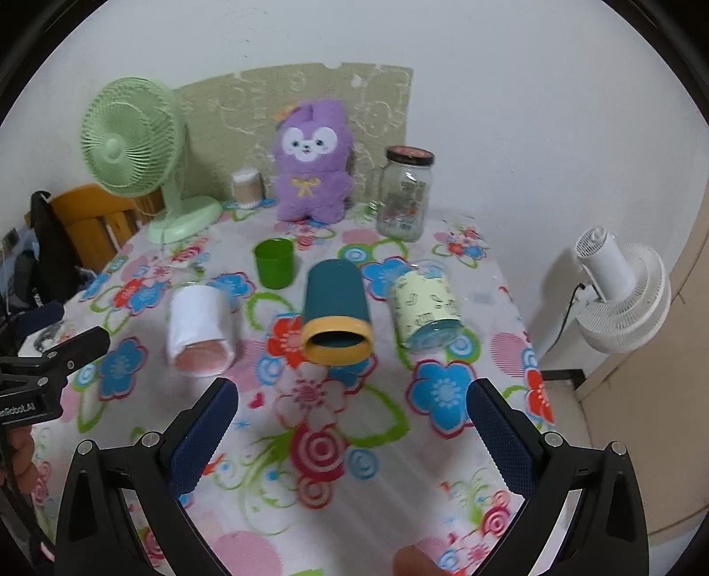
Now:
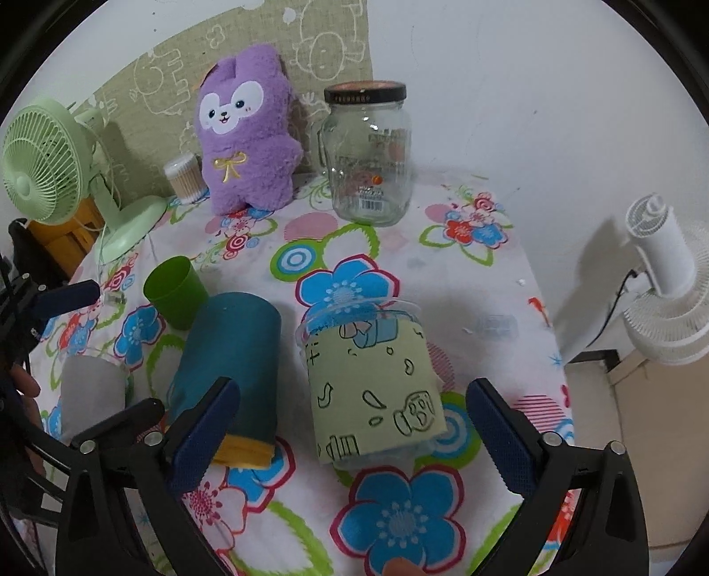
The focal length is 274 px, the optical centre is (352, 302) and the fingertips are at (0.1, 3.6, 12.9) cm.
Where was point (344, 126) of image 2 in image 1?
[395, 175]
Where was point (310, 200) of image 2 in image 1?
[355, 220]
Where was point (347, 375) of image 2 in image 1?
[423, 288]
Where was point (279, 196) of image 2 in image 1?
[336, 214]
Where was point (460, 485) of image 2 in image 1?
[473, 372]
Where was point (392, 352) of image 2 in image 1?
[441, 282]
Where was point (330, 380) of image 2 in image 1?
[414, 291]
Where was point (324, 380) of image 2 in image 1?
[410, 293]
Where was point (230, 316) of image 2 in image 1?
[344, 269]
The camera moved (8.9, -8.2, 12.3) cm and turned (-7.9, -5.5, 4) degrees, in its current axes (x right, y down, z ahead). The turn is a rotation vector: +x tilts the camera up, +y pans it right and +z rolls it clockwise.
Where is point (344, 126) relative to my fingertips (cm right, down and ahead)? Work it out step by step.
In image 1: (395, 175)
Lens distortion: too large to triangulate
Estimated depth ≈ 19.6 cm
Right of the camera ≈ -0.7 cm
Down from the camera ≈ -14.9 cm
Offset = (right, down, depth) - fingertips = (-0.7, -14.9, 19.6) - (0.1, 3.6, 12.9) = (-0.8, -18.5, 6.7) cm
Between the fingers? no
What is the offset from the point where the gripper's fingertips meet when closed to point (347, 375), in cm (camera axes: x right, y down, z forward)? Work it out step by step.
In image 1: (423, 288)
Lens distortion: small
Corrected for the turn = (423, 288) rotated by (7.9, 5.5, -4) degrees = (451, 242)
Disparity in y = 242 - 375 = -133 px
Pixels from centre = 242 - 302 = -60 px
Depth = (focal length · move down - pixels from centre · move ahead) / disparity = (274 · (-8.2) - (-60) · 12.3) / (-133) = (-2246.8 - (-738)) / (-133) = -1508.8 / (-133) = 11.3 cm
Right of the camera = (x - centre x) · depth / focal length = (347 - 352) · 11.3 / 274 = -0.2 cm
Down from the camera = (y - centre y) · depth / focal length = (375 - 302) · 11.3 / 274 = 3.0 cm
Offset = (right, down, depth) - fingertips = (-0.2, 3.0, 11.3) - (0.1, 3.6, 12.9) = (-0.3, -0.6, -1.6) cm
Between the fingers? yes
